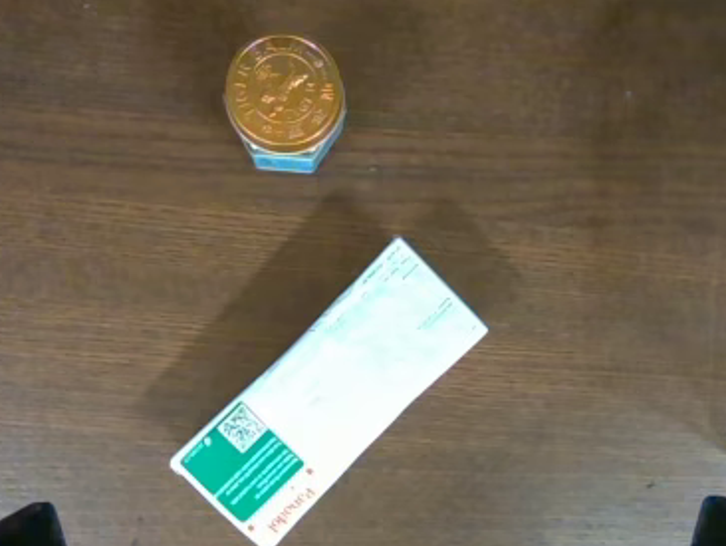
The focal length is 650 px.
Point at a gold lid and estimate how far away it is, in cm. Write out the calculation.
Location: (284, 88)
Endpoints: (227, 94), (342, 94)
Apparent size = 342 - 227 = 115 px
Physical size ≈ 3.9 cm
Distance = focal length * physical size / apparent size = 650 * 3.9 / 115 = 22.0 cm
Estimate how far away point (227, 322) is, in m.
0.266
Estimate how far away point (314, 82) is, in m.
0.218
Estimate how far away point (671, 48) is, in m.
0.287
